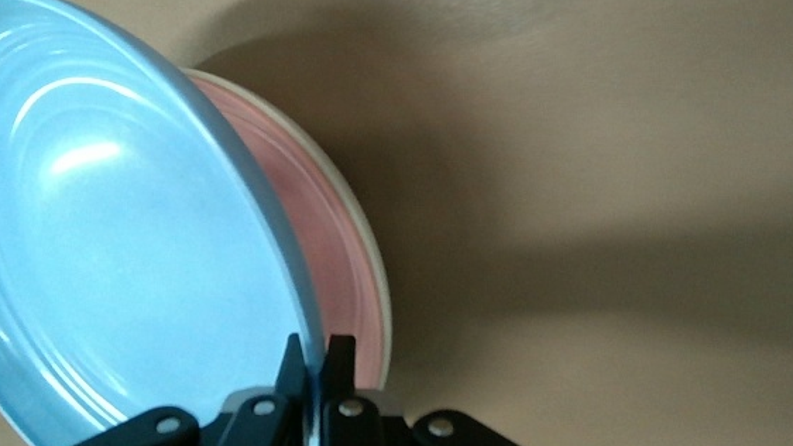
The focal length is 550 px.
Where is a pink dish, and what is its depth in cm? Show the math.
Pixel: (326, 218)
Edge pixels: (246, 90), (389, 356)
Size in pixels = √((389 - 246)² + (356 - 90)²) = 302 px
Actual size ≈ 11.2 cm
Depth = focal length · actual size / size in pixels = 550 · 11.2 / 302 = 20.4 cm
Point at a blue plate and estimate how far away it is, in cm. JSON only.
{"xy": [105, 246], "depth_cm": 21.6}
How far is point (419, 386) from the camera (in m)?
0.249
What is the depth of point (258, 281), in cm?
18.4
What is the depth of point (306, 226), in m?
0.199
